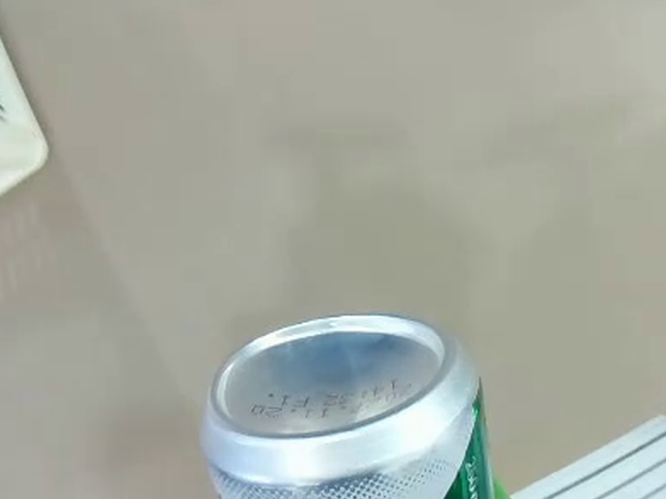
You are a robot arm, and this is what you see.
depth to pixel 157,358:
39.9 centimetres
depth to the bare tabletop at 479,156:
40.0 centimetres
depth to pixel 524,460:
42.5 centimetres
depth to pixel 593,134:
40.4 centimetres
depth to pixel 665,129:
40.8 centimetres
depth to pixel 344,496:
8.8 centimetres
